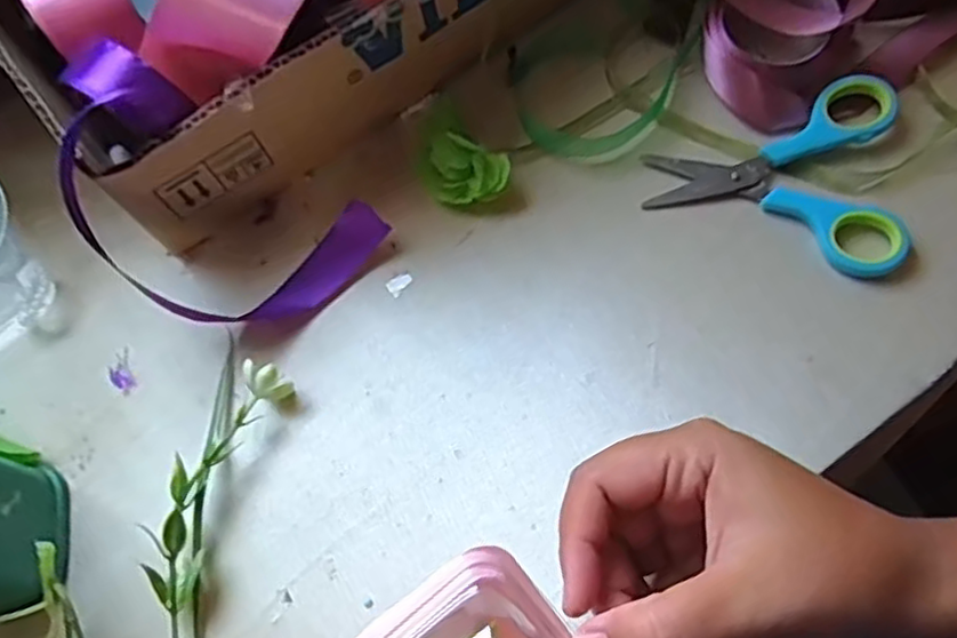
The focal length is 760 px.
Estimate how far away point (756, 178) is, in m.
0.33
